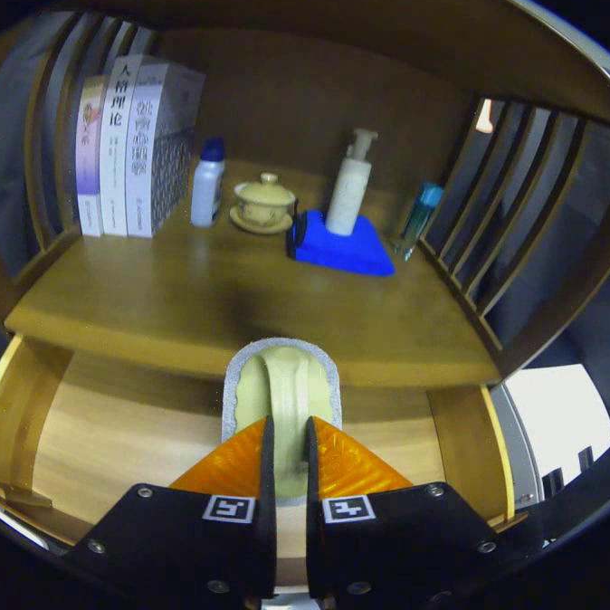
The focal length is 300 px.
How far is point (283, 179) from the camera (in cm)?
43.7
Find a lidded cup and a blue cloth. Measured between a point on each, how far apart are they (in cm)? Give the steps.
Lidded cup: pixel (265, 201), depth ≈ 34.3 cm
Blue cloth: pixel (346, 248), depth ≈ 37.1 cm
Offset in the image plane ≈ 11.9 cm
Depth offset = 37.1 - 34.3 = 2.8 cm
Total distance = √(offset in the image plane² + depth offset²) = √(11.9² + 2.8²) = 12.2 cm
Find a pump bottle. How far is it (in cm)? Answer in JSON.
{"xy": [350, 185], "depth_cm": 36.5}
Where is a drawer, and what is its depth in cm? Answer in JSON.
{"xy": [110, 430], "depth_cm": 24.0}
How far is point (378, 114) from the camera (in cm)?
35.5
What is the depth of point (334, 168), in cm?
42.6
